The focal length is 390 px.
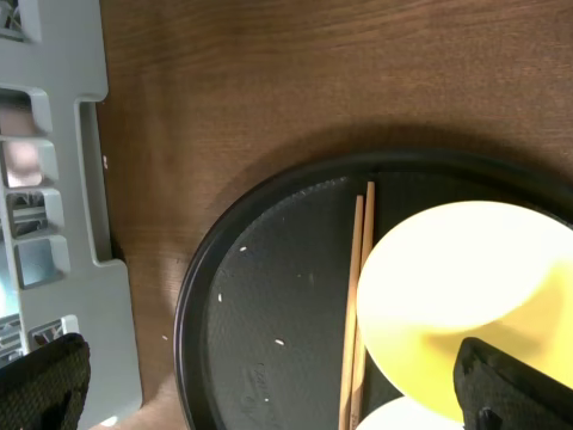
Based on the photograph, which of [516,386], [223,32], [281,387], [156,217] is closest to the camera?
[516,386]

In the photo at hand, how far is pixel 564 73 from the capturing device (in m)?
0.206

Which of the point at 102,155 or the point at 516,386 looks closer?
the point at 516,386

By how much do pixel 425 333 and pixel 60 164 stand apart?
0.306 meters

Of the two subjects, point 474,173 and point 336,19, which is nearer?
point 474,173

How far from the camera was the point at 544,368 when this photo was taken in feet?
0.689

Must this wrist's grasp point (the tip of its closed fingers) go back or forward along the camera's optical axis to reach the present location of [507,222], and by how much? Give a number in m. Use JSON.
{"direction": "forward", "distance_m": 0.111}

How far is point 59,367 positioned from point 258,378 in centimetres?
26.5

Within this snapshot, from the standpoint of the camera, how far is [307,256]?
28.5 centimetres

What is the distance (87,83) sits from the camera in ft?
1.092

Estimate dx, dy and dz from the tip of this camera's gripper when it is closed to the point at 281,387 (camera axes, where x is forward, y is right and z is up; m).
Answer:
(0.219, 0.000, -0.105)

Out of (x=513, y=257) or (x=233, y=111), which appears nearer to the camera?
(x=513, y=257)

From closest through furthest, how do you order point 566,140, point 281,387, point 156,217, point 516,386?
point 516,386, point 566,140, point 281,387, point 156,217

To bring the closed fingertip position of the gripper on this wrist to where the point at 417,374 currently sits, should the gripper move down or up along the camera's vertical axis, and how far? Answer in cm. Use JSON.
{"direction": "down", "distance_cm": 6.0}

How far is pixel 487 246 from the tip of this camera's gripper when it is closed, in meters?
0.168

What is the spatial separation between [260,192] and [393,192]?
9.1cm

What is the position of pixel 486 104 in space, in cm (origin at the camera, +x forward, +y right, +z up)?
(22.4, 11.3, 6.3)

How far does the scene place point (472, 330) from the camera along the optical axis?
23.6cm

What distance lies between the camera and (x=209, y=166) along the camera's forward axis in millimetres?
316

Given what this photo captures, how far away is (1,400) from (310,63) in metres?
0.252

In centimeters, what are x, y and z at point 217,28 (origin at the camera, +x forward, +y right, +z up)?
(29.3, -5.3, 14.3)

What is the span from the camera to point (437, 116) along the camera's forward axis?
0.236 meters

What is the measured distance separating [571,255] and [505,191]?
0.146 ft

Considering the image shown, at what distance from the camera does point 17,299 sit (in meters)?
0.289

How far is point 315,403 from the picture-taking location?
30.0cm

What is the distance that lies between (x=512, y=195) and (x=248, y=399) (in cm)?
25.7

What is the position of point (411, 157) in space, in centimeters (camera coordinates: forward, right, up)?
(23.0, 7.3, 3.4)
